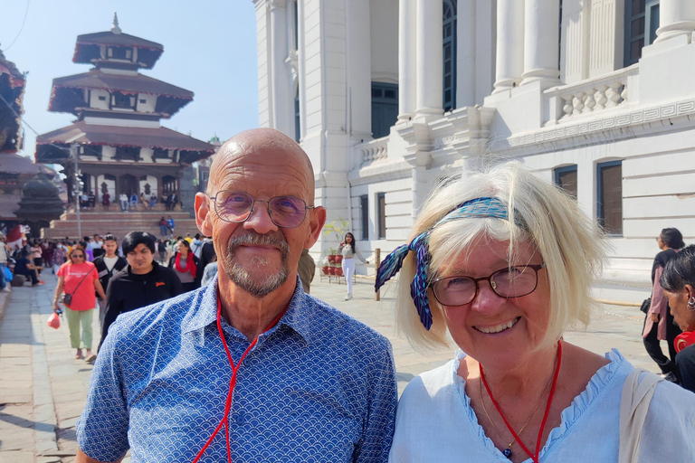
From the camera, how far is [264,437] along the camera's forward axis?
1.67 m

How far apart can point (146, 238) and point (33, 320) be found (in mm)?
7922

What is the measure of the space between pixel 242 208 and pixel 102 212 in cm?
4230

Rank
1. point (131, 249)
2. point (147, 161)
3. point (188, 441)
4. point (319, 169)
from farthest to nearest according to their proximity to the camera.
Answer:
point (147, 161)
point (319, 169)
point (131, 249)
point (188, 441)

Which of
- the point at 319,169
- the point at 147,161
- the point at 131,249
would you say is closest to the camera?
the point at 131,249

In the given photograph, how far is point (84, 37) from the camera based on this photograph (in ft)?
159

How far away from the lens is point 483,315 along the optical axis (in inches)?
61.2

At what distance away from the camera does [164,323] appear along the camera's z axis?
1878mm

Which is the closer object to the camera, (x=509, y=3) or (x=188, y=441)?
(x=188, y=441)

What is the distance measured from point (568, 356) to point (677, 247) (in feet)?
20.7

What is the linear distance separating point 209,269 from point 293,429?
5.37 meters

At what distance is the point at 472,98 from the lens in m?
16.9

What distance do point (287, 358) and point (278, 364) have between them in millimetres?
37

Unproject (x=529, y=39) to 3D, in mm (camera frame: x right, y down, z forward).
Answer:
(4088, -4312, 12438)

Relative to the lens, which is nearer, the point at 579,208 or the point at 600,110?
the point at 579,208

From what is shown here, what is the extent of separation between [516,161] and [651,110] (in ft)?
31.1

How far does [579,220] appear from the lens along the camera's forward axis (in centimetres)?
160

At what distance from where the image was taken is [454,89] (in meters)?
18.1

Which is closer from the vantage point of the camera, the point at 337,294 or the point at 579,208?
the point at 579,208

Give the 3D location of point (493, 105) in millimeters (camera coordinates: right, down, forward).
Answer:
(3586, -3097, 13609)

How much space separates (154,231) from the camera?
128 feet

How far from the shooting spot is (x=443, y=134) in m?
15.4

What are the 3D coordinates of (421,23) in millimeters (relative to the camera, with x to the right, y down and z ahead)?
(2144, -6064, 16125)
